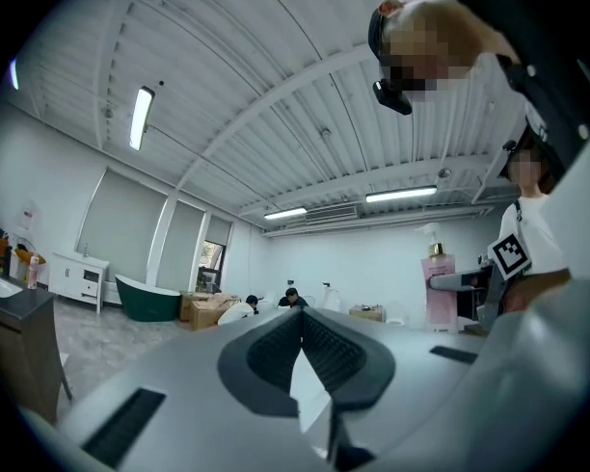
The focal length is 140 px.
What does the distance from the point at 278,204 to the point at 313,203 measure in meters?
0.850

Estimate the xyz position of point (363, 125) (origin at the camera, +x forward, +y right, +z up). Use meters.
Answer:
(1.398, 0.823, 1.333)

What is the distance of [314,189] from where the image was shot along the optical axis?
2632mm

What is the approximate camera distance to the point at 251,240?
4.583m

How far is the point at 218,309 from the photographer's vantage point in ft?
7.341

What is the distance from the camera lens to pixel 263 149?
196.6 centimetres

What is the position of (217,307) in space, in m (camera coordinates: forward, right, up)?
(2.248, -1.367, -1.265)

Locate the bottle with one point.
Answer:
(440, 309)

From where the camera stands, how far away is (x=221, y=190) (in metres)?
3.122

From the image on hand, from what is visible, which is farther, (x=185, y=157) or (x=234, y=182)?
(x=234, y=182)

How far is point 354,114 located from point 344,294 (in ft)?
11.662

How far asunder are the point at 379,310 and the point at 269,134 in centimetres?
346.0

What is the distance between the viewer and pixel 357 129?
1455mm

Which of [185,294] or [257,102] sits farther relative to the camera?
[185,294]

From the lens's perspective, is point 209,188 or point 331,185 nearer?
point 331,185

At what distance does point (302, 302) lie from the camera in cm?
278.4

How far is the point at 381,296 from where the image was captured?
288.4 centimetres

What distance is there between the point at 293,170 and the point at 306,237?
2.398 m
